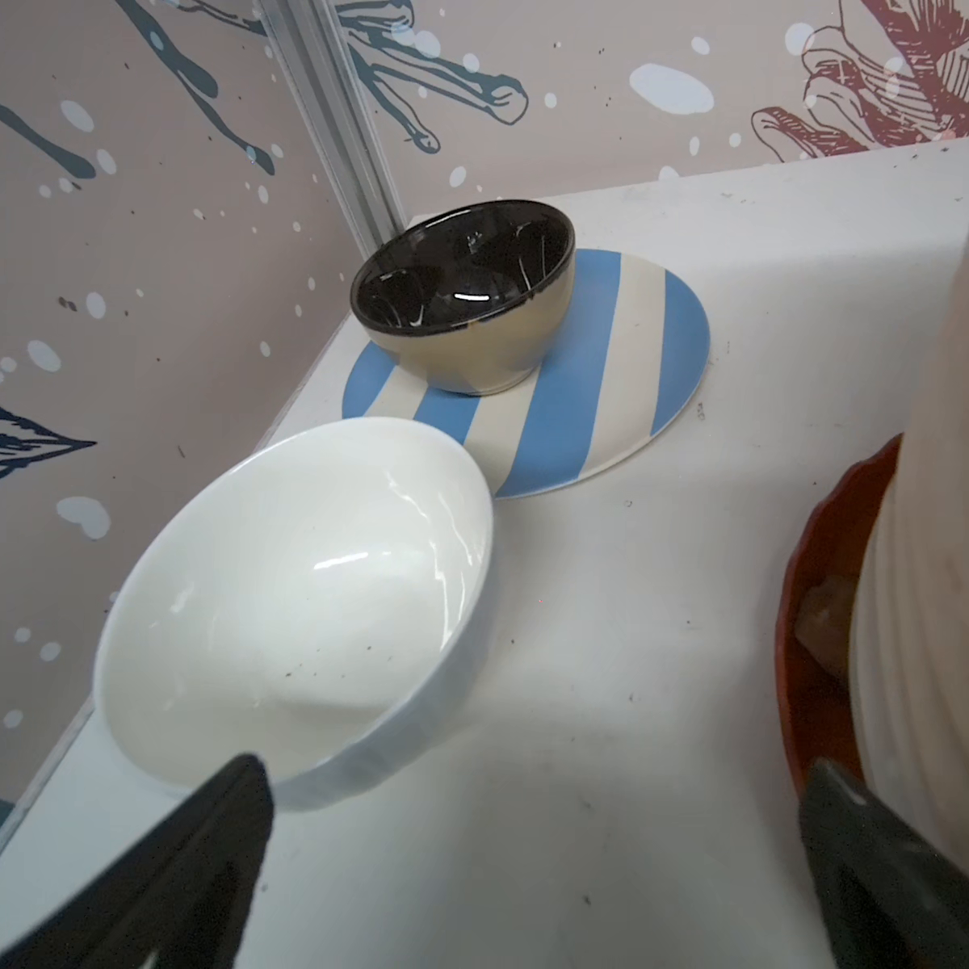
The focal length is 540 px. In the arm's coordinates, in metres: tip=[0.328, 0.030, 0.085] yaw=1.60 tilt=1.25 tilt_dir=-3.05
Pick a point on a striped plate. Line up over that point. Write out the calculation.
Striped plate: pixel (616, 381)
Where the gripper would land: (591, 877)
Error right in the picture ~ 0.027 m
Error up in the picture ~ 0.193 m
Picture right, in the arm's axes = (cos(yaw), sin(yaw)) = (cos(1.60), sin(1.60)) = (-0.029, 1.000)
Picture up, in the arm's axes = (-sin(yaw), cos(yaw)) = (-1.000, -0.029)
Move = error right * picture right + error up * picture up = 0.027 * (-0.029, 1.000) + 0.193 * (-1.000, -0.029) = (-0.194, 0.021) m
New position = tip + move = (0.328, 0.030) + (-0.194, 0.021) = (0.134, 0.051) m
Length of the move = sqrt((-0.194)**2 + 0.021**2) = 0.195 m
Lined up before the move (within 0.02 m)? 0.195 >= 0.02, so no
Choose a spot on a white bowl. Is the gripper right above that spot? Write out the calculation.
White bowl: pixel (283, 643)
Where the gripper would land: (591, 877)
Error right in the picture ~ -0.106 m
Error up in the picture ~ 0.067 m
Picture right, in the arm's axes = (cos(yaw), sin(yaw)) = (cos(1.60), sin(1.60)) = (-0.029, 1.000)
Picture up, in the arm's axes = (-sin(yaw), cos(yaw)) = (-1.000, -0.029)
Move = error right * picture right + error up * picture up = -0.106 * (-0.029, 1.000) + 0.067 * (-1.000, -0.029) = (-0.064, -0.108) m
New position = tip + move = (0.328, 0.030) + (-0.064, -0.108) = (0.264, -0.078) m
Length of the move = sqrt((-0.064)**2 + (-0.108)**2) = 0.126 m
Lined up (within 0.02 m)? 0.126 >= 0.02, so no
